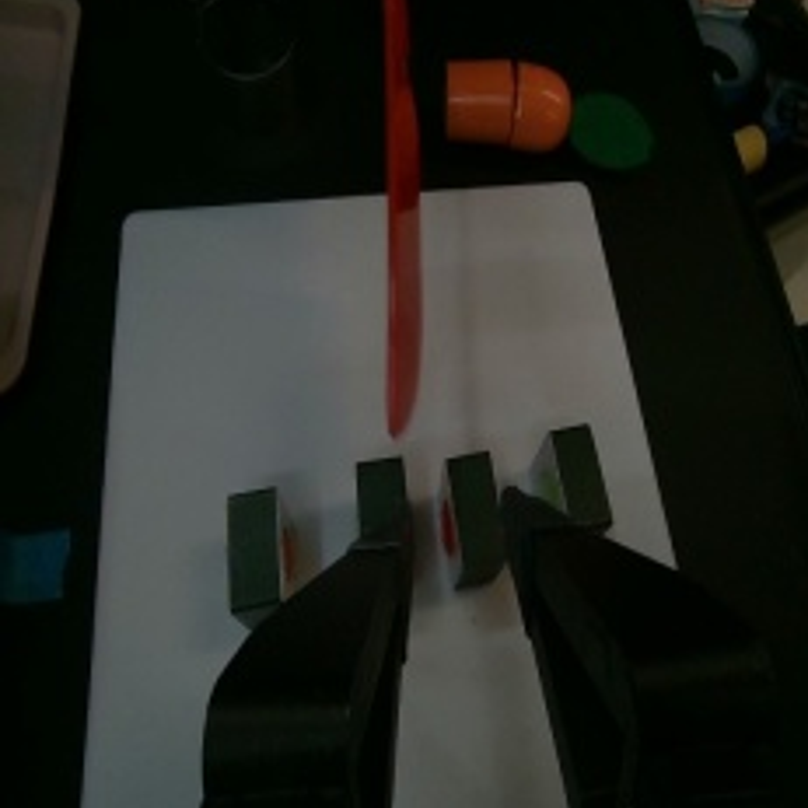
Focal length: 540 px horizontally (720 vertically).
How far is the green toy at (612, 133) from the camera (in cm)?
30.9
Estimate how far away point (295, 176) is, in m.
0.295
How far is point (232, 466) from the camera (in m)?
0.248
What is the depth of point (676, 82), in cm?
33.8
